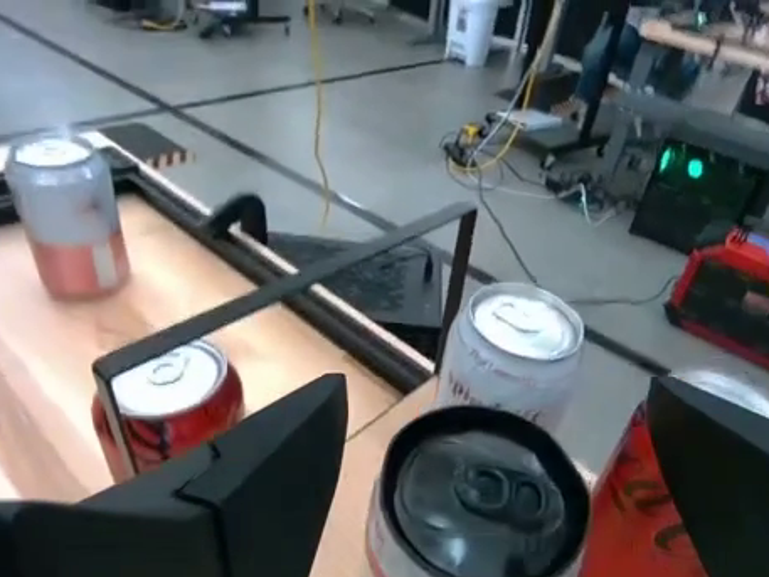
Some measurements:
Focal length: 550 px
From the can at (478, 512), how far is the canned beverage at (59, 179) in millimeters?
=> 415
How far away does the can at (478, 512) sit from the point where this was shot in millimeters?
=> 131
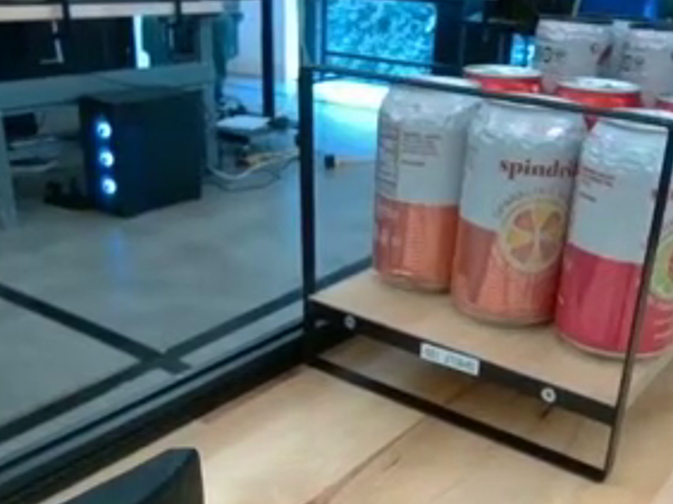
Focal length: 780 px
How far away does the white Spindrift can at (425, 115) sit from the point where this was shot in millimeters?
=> 411
